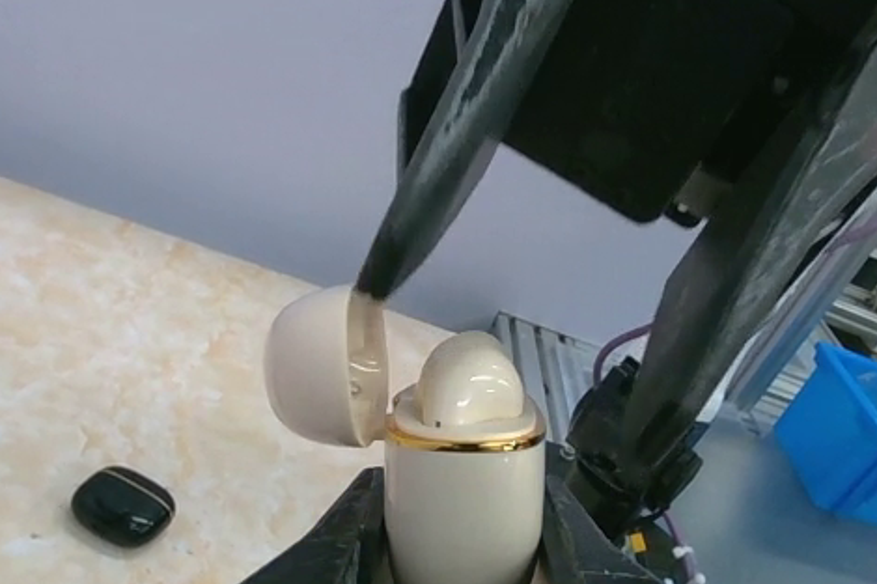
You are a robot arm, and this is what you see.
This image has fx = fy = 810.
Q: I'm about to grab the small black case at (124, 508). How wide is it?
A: roughly 5.2 centimeters
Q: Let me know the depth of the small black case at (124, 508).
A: Maybe 45.9 centimeters.
